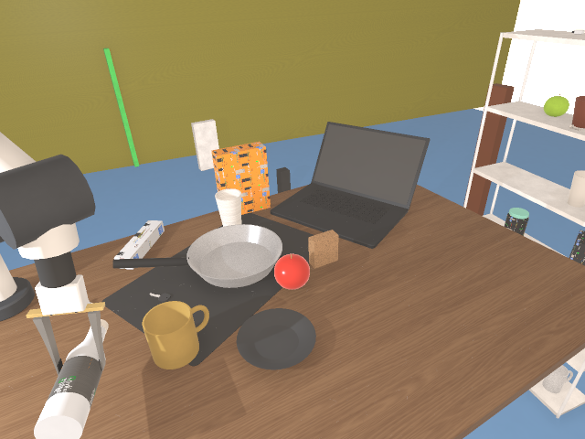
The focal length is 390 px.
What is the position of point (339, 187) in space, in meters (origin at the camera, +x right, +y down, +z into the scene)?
(0.160, -0.110, 1.318)

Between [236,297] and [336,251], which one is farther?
[336,251]

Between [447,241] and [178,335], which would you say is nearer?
[178,335]

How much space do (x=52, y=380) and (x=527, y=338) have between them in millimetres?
907

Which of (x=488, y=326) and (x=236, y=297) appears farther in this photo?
(x=236, y=297)

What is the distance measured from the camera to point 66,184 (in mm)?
505

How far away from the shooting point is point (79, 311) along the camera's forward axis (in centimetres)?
58.0

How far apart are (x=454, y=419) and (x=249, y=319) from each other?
0.411 metres

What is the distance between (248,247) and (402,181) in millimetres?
522

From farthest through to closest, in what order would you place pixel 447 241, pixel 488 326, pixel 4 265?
pixel 447 241, pixel 4 265, pixel 488 326

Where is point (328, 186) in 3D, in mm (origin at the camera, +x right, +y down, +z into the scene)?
(125, -115, 1341)

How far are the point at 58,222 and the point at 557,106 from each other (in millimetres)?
1519

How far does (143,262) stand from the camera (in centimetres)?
92.2

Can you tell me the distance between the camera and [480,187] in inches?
79.39

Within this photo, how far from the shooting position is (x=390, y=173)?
4.021 ft

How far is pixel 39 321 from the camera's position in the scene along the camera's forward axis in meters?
0.576

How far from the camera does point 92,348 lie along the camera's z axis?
645 millimetres

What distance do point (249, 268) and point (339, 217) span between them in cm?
33.7

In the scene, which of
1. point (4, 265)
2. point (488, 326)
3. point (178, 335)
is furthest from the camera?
point (4, 265)

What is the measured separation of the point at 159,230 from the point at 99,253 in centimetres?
16.9

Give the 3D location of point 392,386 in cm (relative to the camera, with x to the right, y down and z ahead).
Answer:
(17.5, 29.2, 68.0)

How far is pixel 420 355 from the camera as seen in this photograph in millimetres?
735

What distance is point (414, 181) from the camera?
1185 millimetres
